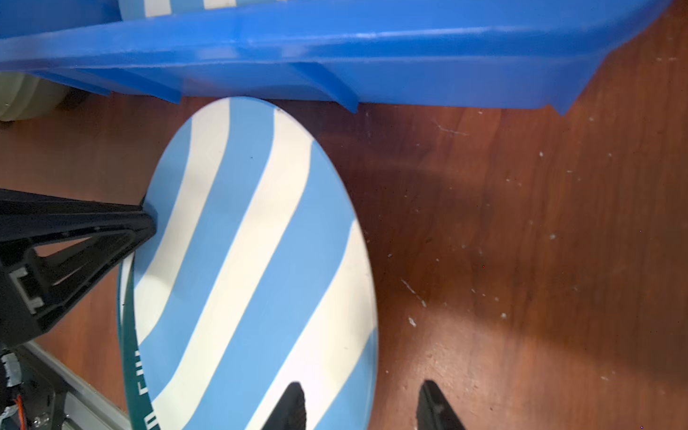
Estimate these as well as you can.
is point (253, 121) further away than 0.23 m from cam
Nope
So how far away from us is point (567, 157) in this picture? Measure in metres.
It's roughly 0.140 m from the lens.
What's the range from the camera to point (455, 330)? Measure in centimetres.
The depth is 16.1 cm.
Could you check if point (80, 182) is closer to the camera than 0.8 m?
Yep
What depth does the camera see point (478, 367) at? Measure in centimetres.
It's about 15.6 cm away.
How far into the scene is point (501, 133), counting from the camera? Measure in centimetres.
Estimated at 15.3 cm.
